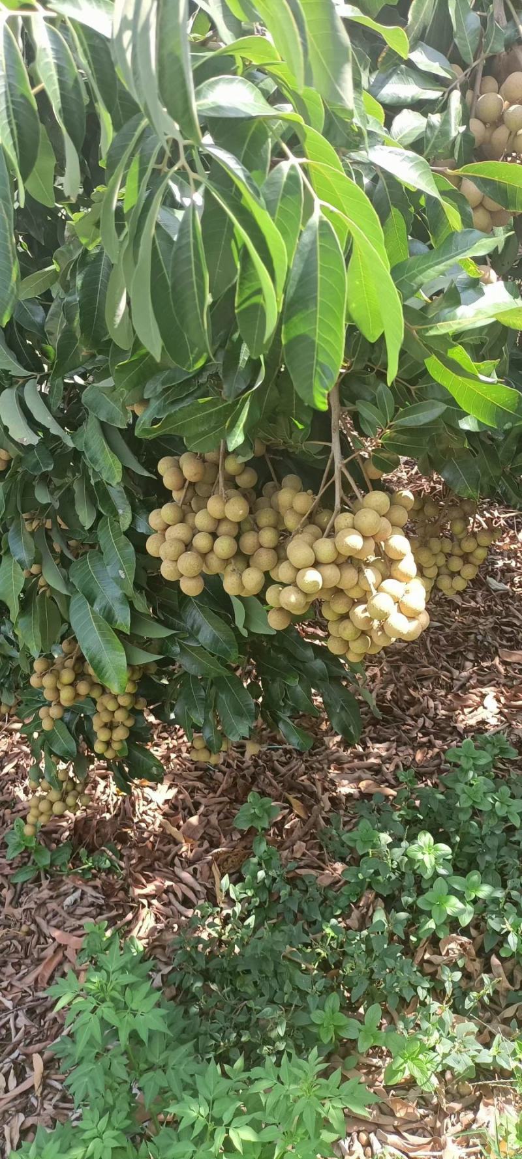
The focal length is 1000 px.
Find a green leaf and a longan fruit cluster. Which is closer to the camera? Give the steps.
Green leaf: at (316, 313), depth: about 66.9 cm
Longan fruit cluster: at (354, 576), depth: about 86.0 cm
Depths: 66.9 < 86.0
Closer: green leaf
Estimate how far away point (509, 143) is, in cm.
99.1
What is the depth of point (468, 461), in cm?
110.1
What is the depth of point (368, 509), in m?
0.864
